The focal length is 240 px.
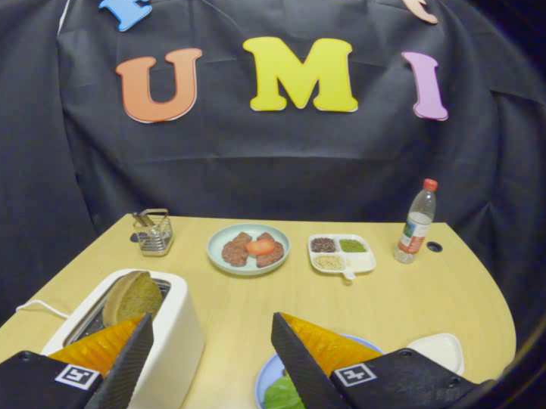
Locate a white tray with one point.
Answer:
(440, 350)

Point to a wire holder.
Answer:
(154, 233)

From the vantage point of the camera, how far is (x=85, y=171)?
0.76 m

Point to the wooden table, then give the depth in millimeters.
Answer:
[394,297], 437 millimeters

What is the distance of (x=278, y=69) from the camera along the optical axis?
2.250 feet

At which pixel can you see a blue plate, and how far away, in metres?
(266, 384), 0.246 metres

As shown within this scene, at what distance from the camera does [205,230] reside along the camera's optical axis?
0.68 m

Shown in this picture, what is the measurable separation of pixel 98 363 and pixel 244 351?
1.032 feet

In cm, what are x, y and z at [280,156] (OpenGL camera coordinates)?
(2.9, 17.9, -79.2)

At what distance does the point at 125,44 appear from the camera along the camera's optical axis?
0.59 m

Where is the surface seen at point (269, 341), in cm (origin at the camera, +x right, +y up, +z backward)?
(0.8, -25.4, -34.0)

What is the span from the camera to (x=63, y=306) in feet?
1.03

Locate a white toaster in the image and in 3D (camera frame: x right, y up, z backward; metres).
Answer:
(167, 342), at (-0.092, -0.152, -0.180)

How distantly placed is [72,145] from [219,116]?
0.62 m

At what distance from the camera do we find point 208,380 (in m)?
0.25

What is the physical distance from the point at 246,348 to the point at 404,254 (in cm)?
44.7

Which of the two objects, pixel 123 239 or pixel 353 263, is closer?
pixel 353 263

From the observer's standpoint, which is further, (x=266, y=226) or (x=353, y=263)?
(x=266, y=226)

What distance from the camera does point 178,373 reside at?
19.7 centimetres

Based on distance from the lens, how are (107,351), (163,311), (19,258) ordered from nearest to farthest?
(107,351), (163,311), (19,258)

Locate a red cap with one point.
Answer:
(430, 185)

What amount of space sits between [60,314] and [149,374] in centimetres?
34.4

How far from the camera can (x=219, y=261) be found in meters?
0.53
